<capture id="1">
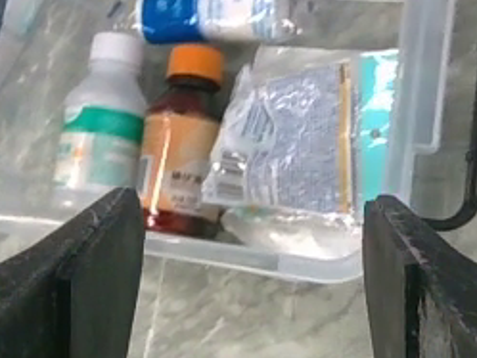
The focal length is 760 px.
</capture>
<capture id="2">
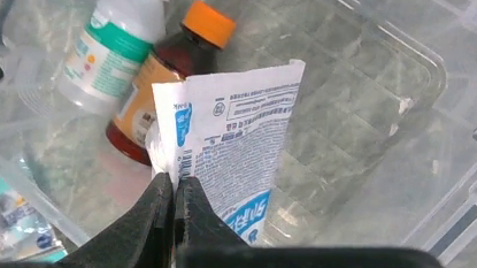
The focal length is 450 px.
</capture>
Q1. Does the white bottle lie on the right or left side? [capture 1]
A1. Left.

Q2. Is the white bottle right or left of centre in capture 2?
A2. Left.

